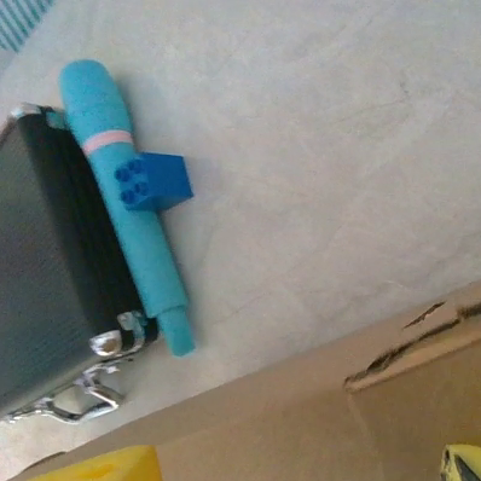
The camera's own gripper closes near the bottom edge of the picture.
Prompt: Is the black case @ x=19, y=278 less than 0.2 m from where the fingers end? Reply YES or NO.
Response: NO.

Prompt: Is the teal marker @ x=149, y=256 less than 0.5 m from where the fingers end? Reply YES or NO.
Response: YES.

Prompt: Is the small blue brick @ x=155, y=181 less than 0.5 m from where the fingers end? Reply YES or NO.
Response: YES.

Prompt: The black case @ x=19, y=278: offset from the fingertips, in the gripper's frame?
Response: 0.227 m left, 0.090 m down, 0.285 m forward.

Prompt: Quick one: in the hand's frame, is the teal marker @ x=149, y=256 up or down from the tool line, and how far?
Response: 0.059 m down.

